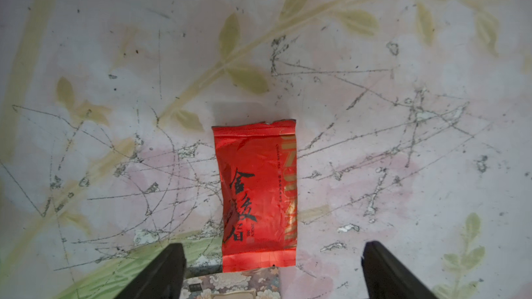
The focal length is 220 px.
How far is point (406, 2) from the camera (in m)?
0.140
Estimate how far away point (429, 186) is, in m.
0.170
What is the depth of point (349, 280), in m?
0.188
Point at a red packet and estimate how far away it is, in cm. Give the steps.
Location: (255, 149)
Endpoints: (254, 124), (264, 267)
Size in pixels = √((264 - 254)² + (267 - 124)²) = 143 px
Real size ≈ 10.2 cm
Depth = focal length × real size / size in pixels = 220 × 10.2 / 143 = 15.7 cm
